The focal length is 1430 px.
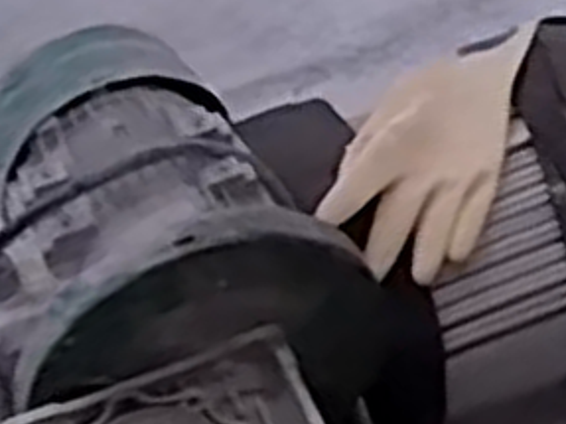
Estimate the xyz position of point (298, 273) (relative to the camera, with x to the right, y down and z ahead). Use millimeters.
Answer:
(8, 30, 708)

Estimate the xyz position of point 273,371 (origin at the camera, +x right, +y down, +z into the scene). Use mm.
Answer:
(-4, 77, 699)

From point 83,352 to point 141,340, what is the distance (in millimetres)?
27

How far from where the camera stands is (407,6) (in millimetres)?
1884

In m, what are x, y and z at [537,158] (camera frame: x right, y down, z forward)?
(0.166, -0.035, 0.921)

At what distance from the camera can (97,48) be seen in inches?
31.97

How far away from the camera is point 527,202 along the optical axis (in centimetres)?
90.6

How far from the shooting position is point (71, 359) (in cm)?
67.7

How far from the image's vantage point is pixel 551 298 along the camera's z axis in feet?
2.966

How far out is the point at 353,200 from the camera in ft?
2.965

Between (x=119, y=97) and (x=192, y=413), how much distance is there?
202 mm

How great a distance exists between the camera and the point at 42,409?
2.214ft

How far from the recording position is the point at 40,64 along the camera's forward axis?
2.664ft

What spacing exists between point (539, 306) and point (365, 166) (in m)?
0.143

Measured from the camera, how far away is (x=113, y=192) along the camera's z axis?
0.737 metres
